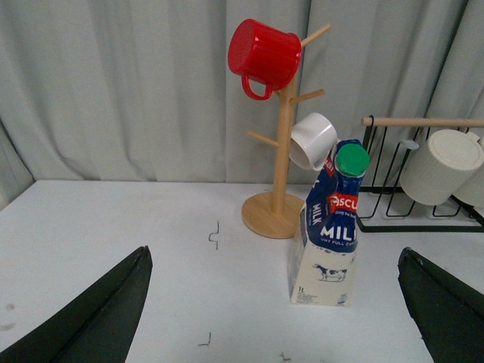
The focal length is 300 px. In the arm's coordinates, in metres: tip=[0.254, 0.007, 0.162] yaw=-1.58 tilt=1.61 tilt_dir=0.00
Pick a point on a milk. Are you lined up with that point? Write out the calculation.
Milk: at (327, 227)
Going straight down, the gripper lands: below the picture
Offset right in the picture ≈ 0.081 m
Offset up in the picture ≈ 0.170 m
Picture right, in the arm's axes = (cos(yaw), sin(yaw)) = (cos(-1.58), sin(-1.58)) = (-0.009, -1.000)
Picture up, in the arm's axes = (-sin(yaw), cos(yaw)) = (1.000, -0.009)
Move = offset right × picture right + offset up × picture up = 0.081 × (-0.009, -1.000) + 0.170 × (1.000, -0.009) = (0.169, -0.083) m
Goal = tip + move = (0.254, 0.007) + (0.169, -0.083) = (0.423, -0.076) m
Length of the move = √(0.169² + (-0.083)²) = 0.188 m
Lined up (within 0.02 m)? 0.188 ≥ 0.02, so no
